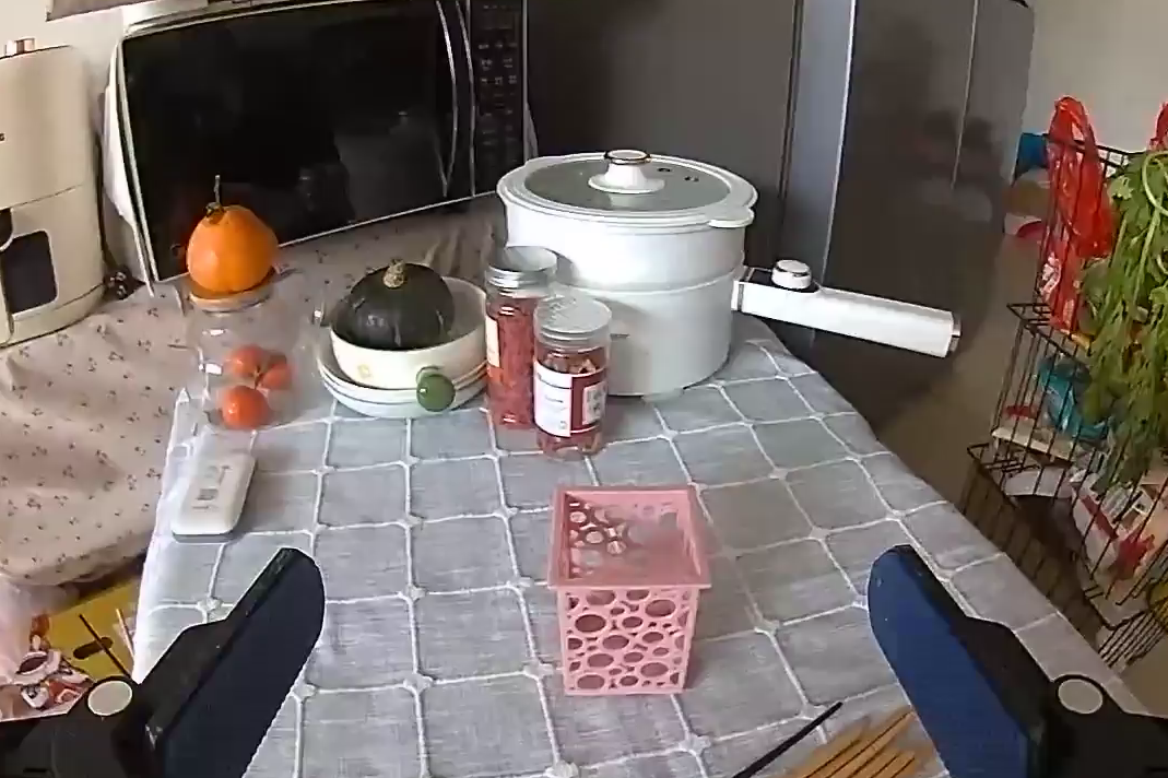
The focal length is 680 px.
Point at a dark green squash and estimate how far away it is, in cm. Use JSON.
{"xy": [402, 304], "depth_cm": 54.2}
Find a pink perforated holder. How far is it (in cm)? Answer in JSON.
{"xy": [627, 551], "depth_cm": 36.8}
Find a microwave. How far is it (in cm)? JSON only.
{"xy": [329, 107], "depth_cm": 59.3}
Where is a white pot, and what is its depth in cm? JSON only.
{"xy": [651, 235], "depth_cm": 52.5}
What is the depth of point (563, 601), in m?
0.304
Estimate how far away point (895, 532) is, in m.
0.515
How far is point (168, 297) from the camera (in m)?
0.578
